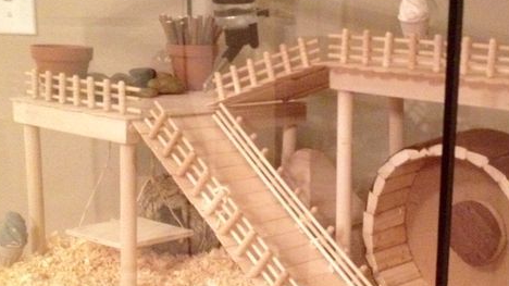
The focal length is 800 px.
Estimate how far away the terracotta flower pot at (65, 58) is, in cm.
111.0
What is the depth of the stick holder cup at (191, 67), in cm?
99.4
